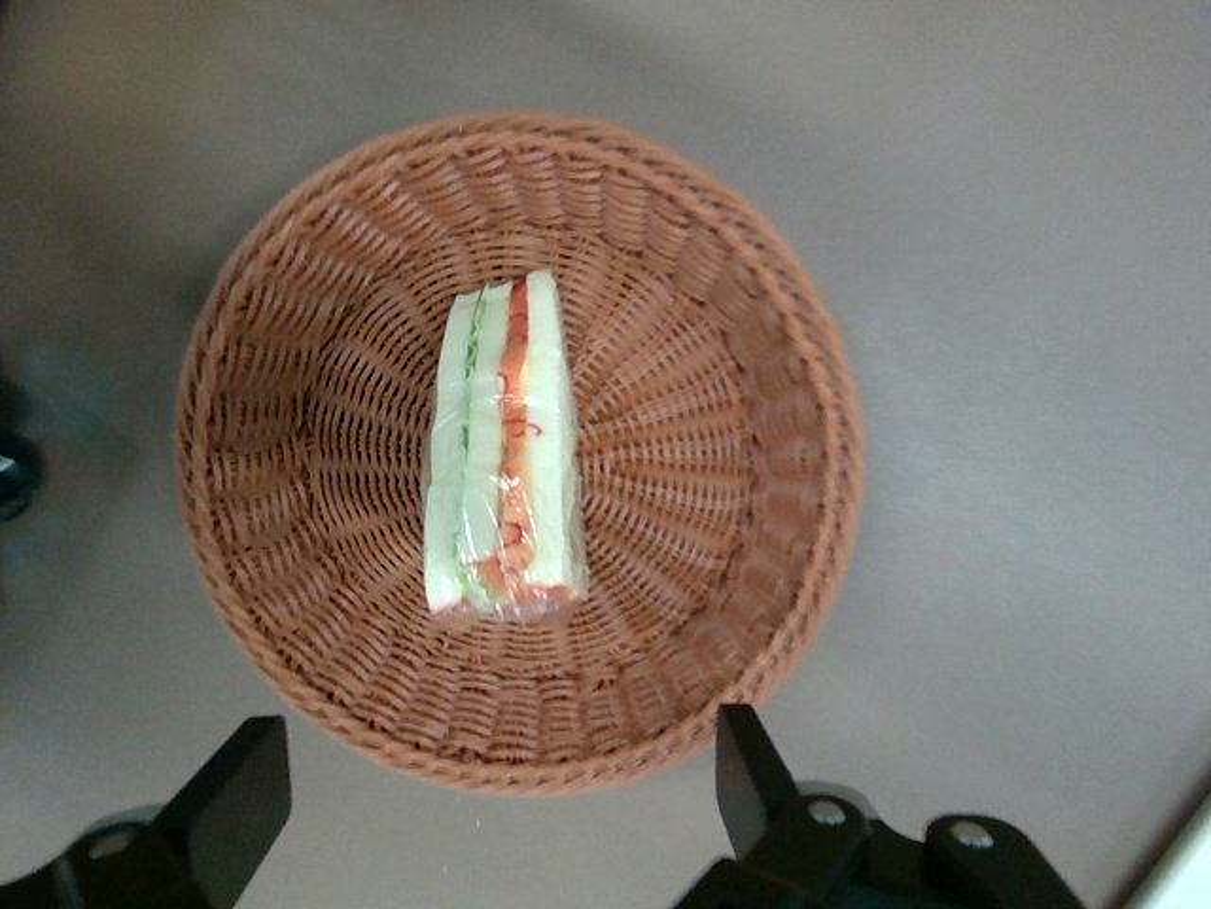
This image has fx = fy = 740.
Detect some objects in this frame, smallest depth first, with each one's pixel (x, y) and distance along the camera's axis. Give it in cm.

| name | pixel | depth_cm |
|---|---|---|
| wrapped sandwich | [504, 534] | 24.4 |
| brown wicker basket | [721, 447] | 35.0 |

